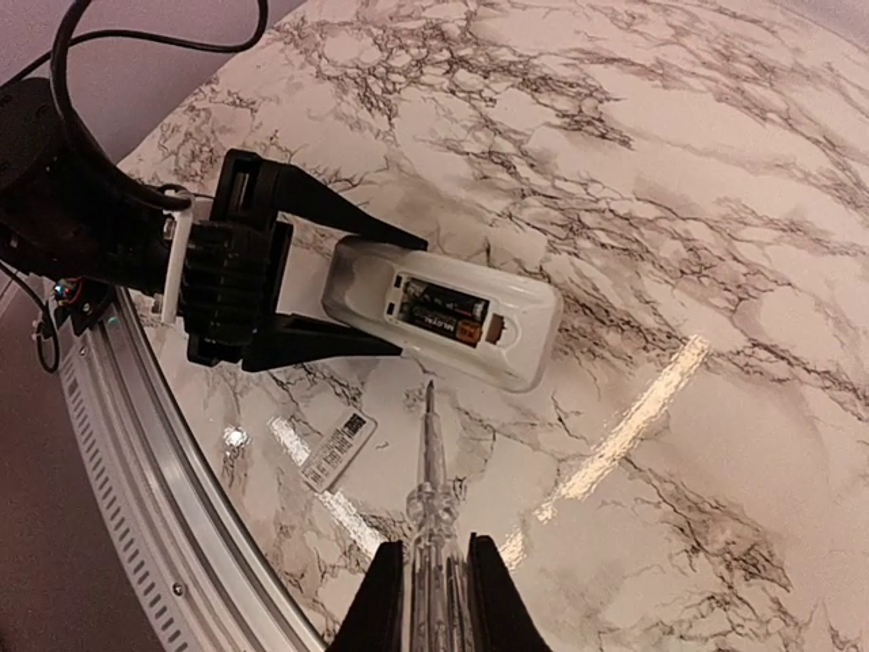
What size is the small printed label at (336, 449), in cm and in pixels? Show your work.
True size ~ 5.9 cm
Edges: (308, 486), (365, 412)
Size in pixels = sqrt((365 - 308)**2 + (486 - 412)**2) = 93 px
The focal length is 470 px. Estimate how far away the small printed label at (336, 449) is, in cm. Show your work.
Distance = focal length * true size / size in pixels = 470 * 5.9 / 93 = 29.8 cm
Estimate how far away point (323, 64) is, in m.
0.468
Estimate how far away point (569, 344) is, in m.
0.266
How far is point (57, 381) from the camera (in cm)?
40.4
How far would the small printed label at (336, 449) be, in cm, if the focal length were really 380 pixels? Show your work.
Distance = focal length * true size / size in pixels = 380 * 5.9 / 93 = 24.1 cm
